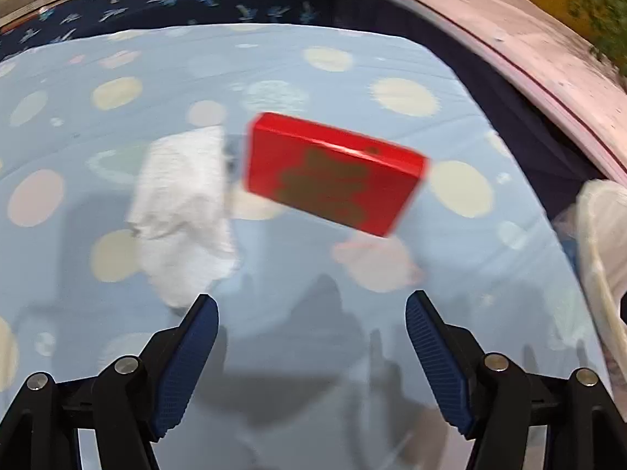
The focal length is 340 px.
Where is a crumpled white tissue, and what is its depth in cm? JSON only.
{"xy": [188, 208], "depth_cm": 16.6}
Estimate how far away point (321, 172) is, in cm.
17.1
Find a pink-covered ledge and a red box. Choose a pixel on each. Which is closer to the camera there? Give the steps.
Pink-covered ledge: at (500, 10), depth: about 50.8 cm
Red box: at (336, 175), depth: about 17.1 cm
Compare the depths: 17.1 < 50.8
Answer: red box
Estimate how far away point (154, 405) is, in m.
0.061
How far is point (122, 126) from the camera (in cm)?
21.9
